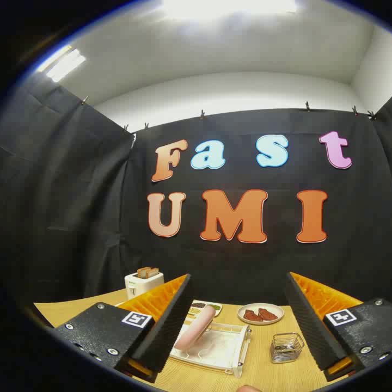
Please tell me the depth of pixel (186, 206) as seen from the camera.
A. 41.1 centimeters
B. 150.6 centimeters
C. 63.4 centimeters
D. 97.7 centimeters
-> D
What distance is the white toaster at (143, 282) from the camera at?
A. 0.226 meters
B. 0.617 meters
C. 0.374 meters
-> B
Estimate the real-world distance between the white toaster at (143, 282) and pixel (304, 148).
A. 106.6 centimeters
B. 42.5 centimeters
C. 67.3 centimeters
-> A
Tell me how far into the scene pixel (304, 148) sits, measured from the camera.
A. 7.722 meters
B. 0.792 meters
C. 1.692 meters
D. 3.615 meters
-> B
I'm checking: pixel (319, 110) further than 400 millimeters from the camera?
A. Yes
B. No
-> A
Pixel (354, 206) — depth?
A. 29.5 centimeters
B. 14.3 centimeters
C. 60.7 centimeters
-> C
